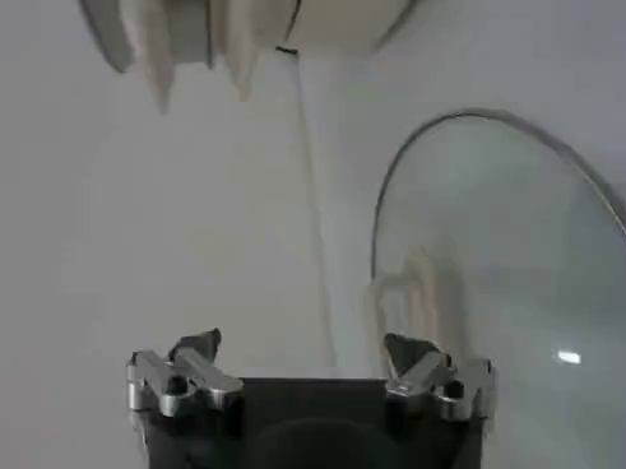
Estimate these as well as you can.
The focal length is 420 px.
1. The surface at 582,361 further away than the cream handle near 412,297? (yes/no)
No
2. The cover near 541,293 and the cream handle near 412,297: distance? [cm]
Around 8.1 centimetres
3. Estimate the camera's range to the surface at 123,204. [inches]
Around 22.4 inches
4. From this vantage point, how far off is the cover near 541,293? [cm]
Around 24.0 centimetres
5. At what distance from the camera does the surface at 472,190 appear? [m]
Around 0.278 metres
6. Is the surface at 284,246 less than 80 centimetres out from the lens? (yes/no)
Yes
